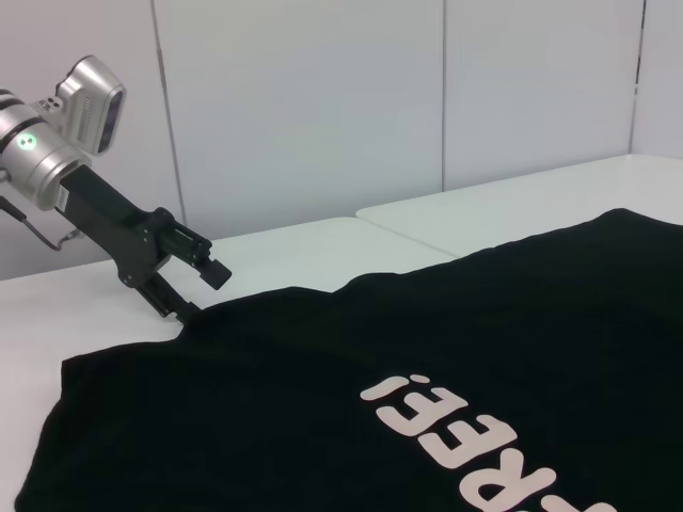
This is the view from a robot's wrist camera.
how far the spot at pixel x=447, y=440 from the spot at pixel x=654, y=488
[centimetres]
approximately 10.9 cm

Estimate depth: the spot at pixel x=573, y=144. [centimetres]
approximately 107.7 cm

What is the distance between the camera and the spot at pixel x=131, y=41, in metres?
approximately 0.739 m

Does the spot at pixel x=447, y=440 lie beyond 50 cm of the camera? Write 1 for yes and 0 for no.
0

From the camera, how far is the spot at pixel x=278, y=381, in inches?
approximately 17.6 in

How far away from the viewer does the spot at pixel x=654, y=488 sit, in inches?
approximately 13.0 in

